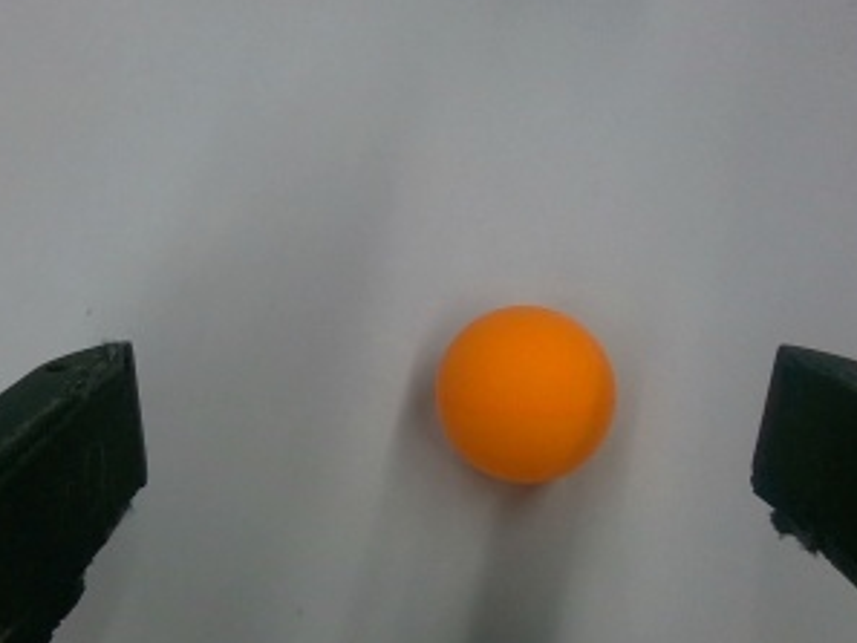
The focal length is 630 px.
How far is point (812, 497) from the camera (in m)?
0.082
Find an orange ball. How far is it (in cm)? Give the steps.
Position in the image: (526, 387)
Edge pixels: (463, 332), (588, 456)
Apparent size = sqrt((588 - 463)^2 + (456 - 332)^2) = 176 px
True size ≈ 3.8 cm
Distance = focal length * true size / apparent size = 630 * 3.8 / 176 = 13.6 cm
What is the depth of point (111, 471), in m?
0.074
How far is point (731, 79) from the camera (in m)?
0.196
